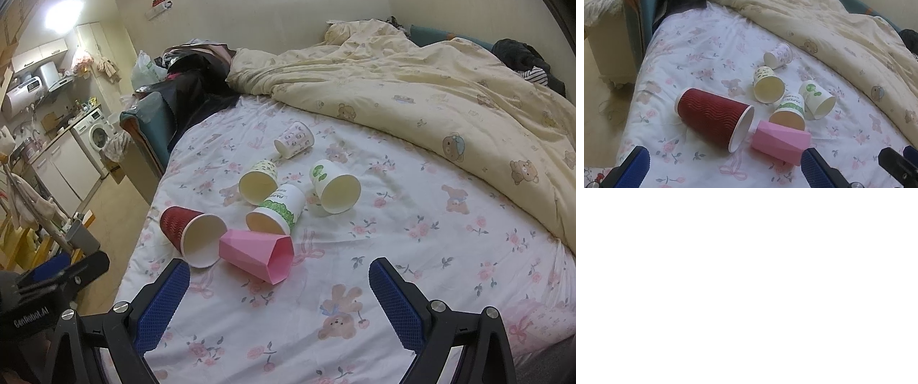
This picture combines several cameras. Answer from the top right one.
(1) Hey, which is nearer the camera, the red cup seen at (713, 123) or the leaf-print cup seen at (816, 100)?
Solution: red cup
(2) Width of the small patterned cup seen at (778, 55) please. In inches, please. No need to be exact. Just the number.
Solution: 2
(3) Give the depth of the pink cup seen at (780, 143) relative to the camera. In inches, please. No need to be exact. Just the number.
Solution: 11
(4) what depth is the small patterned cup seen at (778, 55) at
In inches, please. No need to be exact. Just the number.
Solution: 19
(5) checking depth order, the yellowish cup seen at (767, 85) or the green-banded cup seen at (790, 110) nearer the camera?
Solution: green-banded cup
